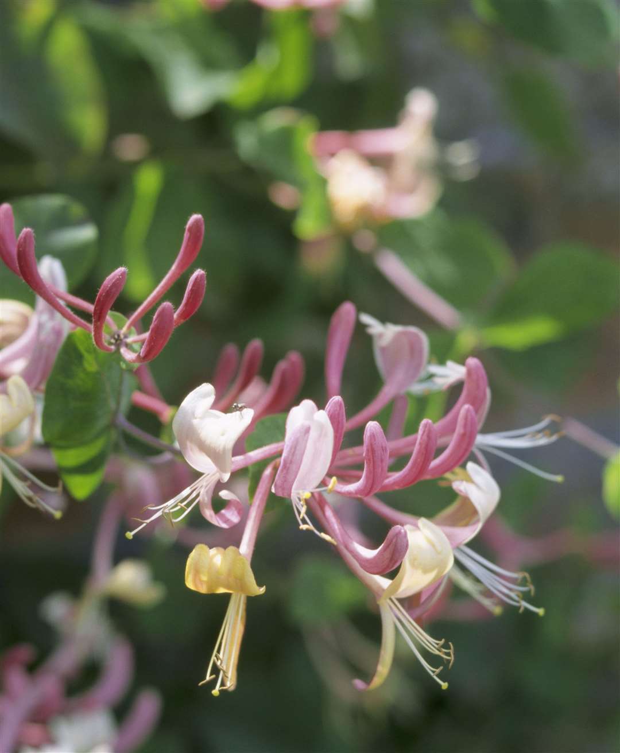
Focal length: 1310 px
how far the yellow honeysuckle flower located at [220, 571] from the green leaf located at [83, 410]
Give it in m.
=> 0.042 meters
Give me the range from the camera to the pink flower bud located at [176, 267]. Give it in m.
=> 0.196 meters
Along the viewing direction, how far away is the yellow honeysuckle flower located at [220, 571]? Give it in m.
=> 0.186 meters
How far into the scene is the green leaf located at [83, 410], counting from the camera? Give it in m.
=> 0.213 meters
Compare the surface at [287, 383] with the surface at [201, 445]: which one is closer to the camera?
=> the surface at [201, 445]
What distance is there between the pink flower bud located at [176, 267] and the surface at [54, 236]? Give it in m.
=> 0.060 meters
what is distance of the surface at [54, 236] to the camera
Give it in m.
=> 0.247 meters
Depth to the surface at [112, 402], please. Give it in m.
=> 0.215 meters
